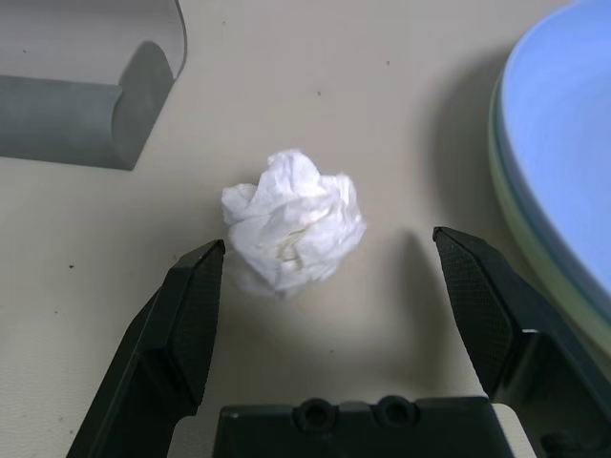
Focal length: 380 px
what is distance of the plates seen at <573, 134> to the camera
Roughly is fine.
Looks like 15 cm.
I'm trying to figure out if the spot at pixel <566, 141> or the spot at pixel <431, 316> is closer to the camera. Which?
That would be the spot at pixel <431, 316>.
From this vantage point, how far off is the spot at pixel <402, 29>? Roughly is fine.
Roughly 20 cm from the viewpoint.
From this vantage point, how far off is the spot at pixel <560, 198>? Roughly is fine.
Maybe 14 cm.
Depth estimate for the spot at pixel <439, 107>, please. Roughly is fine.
Depth: 17 cm.
